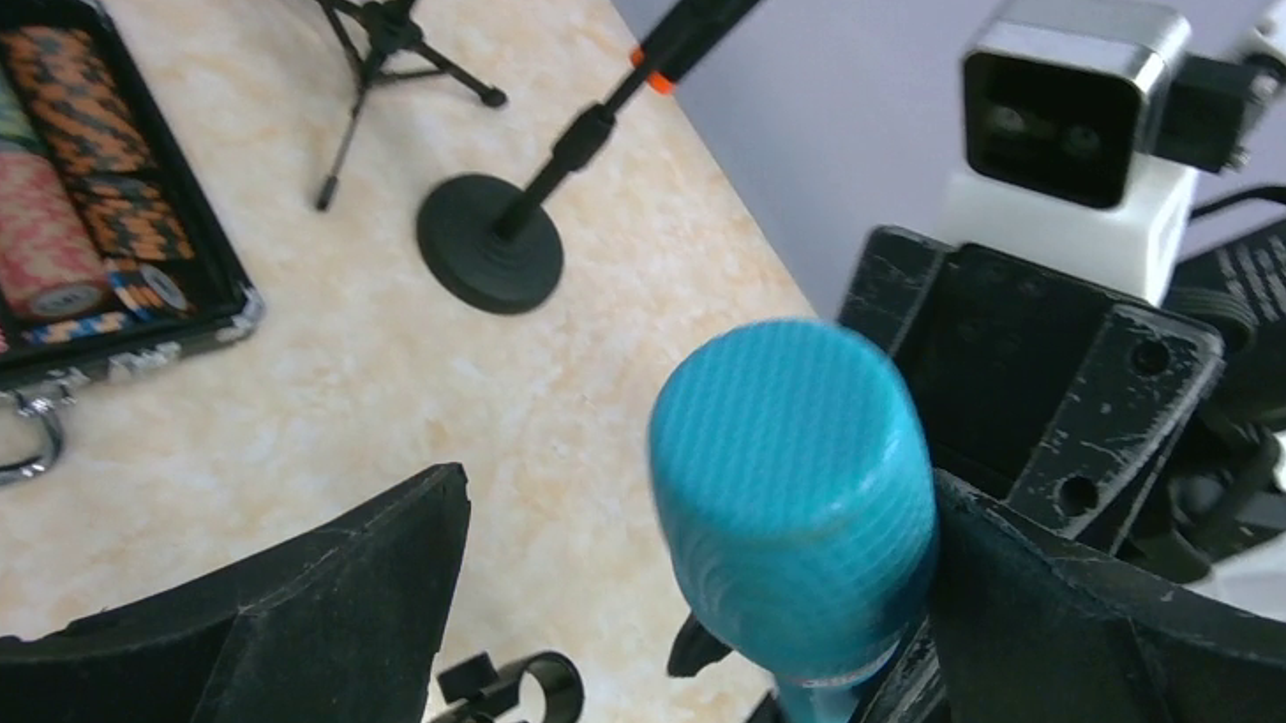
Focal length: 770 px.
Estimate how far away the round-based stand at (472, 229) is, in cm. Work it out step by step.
Real span: about 10.5 cm
Endpoints: (432, 192), (545, 297)
Apparent span = sqrt((545 - 432)^2 + (297 - 192)^2) = 154 px
Depth = focal length * real span / apparent span = 770 * 10.5 / 154 = 52.5 cm
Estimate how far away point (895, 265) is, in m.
0.193
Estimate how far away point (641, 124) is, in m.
0.722
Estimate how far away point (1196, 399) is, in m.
0.159
